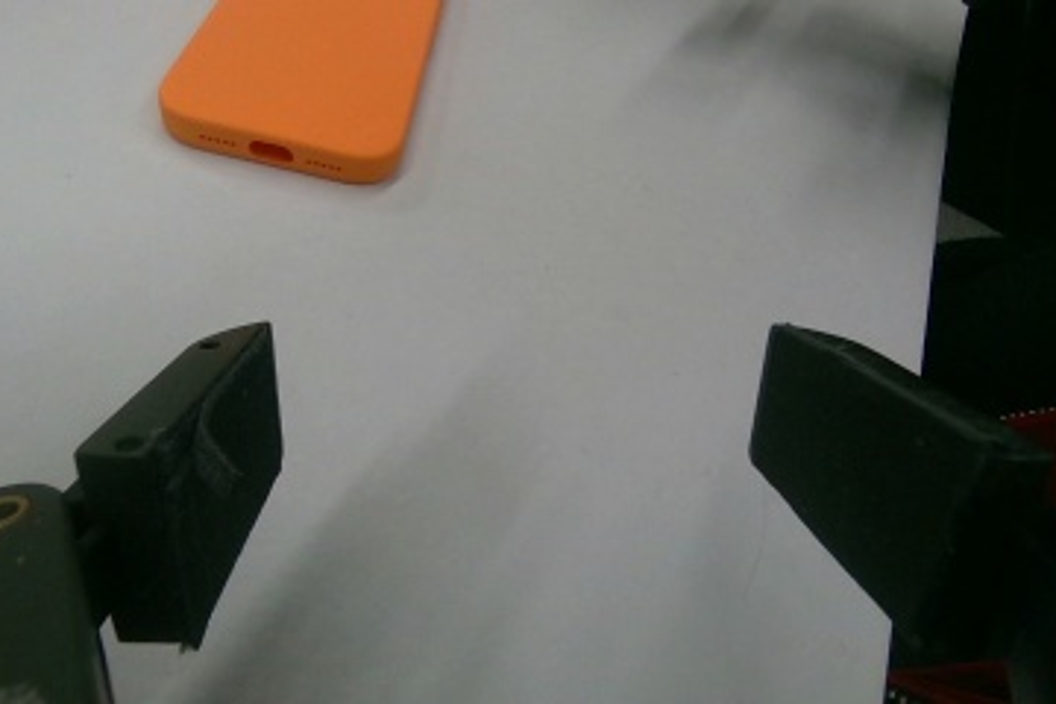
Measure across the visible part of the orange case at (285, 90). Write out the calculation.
Actual span ≈ 7.9 cm
Opposite edges: (162, 90), (418, 90)
Span in pixels = 418 − 162 = 256 px
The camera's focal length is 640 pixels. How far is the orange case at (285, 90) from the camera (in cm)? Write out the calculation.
Distance = focal length × actual span / span in pixels = 640 × 7.9 / 256 = 19.8 cm
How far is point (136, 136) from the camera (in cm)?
19.2
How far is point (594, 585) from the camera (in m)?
0.139
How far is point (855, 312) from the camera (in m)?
0.209
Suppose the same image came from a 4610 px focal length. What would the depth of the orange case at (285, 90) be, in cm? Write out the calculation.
Distance = focal length × actual span / span in pixels = 4610 × 7.9 / 256 = 142.3 cm
